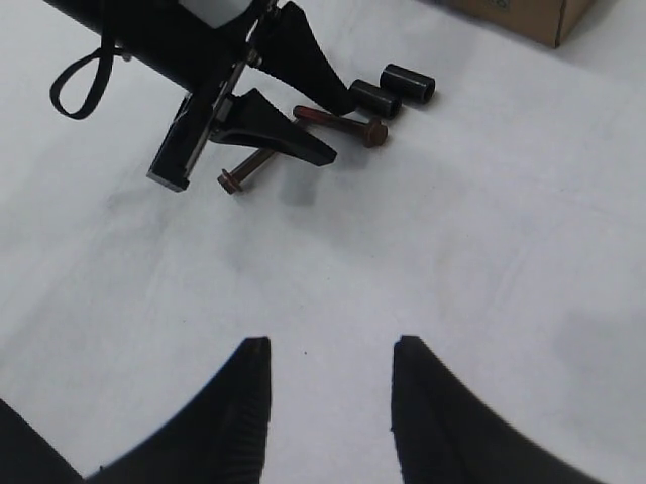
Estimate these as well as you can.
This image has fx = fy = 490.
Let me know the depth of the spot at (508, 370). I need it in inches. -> approx. 10.4 inches
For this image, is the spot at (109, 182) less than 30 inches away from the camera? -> yes
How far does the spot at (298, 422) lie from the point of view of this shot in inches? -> approx. 11.4 inches
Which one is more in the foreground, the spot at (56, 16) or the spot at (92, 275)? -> the spot at (92, 275)
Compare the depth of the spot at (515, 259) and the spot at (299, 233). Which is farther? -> the spot at (299, 233)
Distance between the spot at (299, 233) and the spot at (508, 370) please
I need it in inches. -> approx. 5.9 inches
